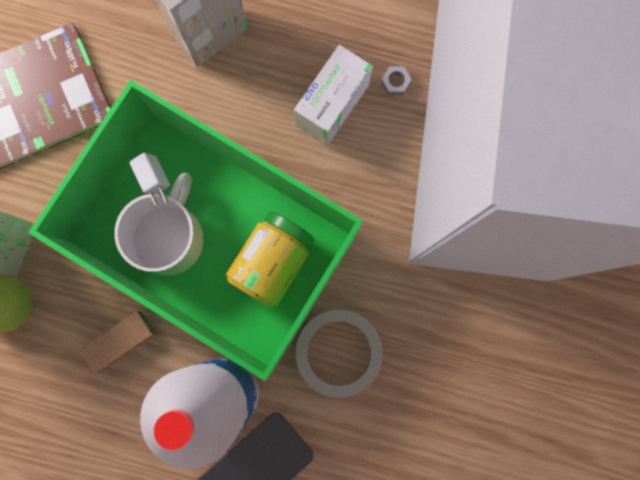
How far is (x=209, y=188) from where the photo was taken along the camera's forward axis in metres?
0.92

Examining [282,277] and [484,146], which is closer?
[484,146]

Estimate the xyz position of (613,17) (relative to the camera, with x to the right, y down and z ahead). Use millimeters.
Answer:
(197, -149, 494)

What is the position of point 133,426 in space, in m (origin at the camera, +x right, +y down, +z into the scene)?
(-0.224, 0.224, 0.886)

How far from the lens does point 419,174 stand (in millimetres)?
919

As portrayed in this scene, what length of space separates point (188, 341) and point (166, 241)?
12.5 centimetres

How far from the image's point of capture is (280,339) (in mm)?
896

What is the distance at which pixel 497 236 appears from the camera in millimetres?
594

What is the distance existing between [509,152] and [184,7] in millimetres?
443

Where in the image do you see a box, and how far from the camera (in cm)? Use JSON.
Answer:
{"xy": [332, 95], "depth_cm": 86.0}

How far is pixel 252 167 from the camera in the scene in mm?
858

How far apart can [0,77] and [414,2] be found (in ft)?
1.74

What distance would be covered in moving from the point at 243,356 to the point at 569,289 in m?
0.41

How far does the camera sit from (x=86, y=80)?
3.021 ft

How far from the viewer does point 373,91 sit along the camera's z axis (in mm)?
935

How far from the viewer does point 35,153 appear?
3.029ft

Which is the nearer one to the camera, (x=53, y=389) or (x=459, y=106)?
(x=459, y=106)

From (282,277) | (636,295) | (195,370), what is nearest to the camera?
(195,370)
